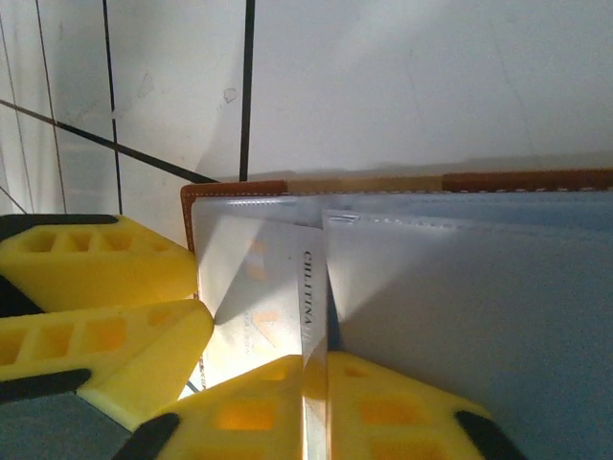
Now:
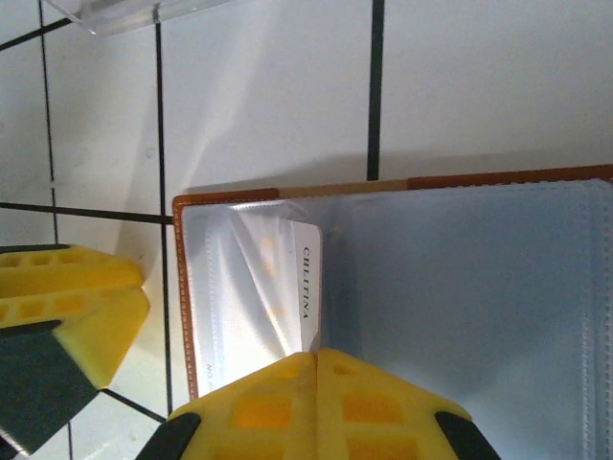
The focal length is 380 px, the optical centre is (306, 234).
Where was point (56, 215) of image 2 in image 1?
[117, 153]
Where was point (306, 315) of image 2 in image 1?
moved
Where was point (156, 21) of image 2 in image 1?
out of view
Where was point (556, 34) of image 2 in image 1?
out of view
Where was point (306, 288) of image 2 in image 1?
moved
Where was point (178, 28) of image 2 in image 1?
out of view
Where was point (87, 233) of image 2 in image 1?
[151, 183]
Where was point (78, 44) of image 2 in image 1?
out of view
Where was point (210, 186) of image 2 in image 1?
[320, 161]
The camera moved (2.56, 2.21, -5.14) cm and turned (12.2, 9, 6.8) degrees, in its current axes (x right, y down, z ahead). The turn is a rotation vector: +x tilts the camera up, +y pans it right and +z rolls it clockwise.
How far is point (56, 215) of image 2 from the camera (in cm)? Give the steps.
Same point in image 1: (117, 153)
Lens distortion: small
With the camera's turn undone = (117, 153) rotated by (-12.2, -9, -6.8) degrees = (35, 260)
Parallax in y = 260 - 215 = 45 px
Pixels from centre = 260 - 234 = 26 px
Depth = (focal length * move down - pixels from centre * move ahead) / parallax = (380 * 2.21 - 26 * (-5.14)) / 45 = (839.8 - (-133.64)) / 45 = 973.44 / 45 = 21.6 cm
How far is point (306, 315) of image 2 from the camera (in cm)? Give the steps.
Same point in image 1: it moved, so can't triangulate
Depth by eye ~ 10.0 cm
